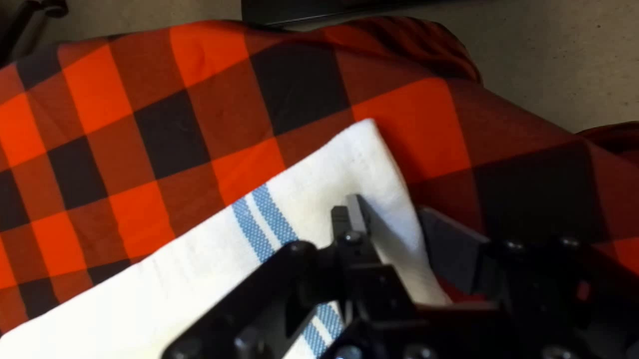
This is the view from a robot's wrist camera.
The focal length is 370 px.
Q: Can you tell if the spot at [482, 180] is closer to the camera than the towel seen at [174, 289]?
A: Yes
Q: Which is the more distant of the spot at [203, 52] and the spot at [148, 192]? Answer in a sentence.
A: In terms of distance to the camera, between the spot at [203, 52] and the spot at [148, 192] the larger belongs to the spot at [148, 192].
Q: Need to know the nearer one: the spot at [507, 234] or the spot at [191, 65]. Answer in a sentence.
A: Comparing how far the spot at [507, 234] and the spot at [191, 65] are from the camera, the nearer is the spot at [507, 234].
